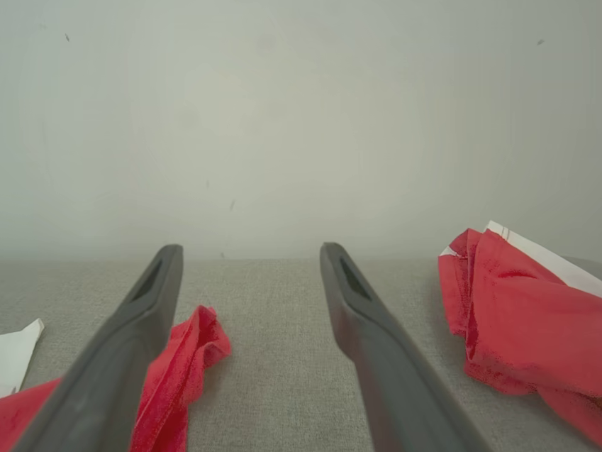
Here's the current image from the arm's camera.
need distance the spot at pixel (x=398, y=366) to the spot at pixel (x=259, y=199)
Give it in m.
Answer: About 0.401 m
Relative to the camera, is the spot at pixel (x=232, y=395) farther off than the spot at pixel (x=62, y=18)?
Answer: No
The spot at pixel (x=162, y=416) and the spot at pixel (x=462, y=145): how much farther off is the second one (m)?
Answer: About 0.252 m
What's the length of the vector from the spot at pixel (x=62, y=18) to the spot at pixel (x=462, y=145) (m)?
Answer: About 0.478 m
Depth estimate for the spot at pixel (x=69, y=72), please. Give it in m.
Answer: About 0.373 m
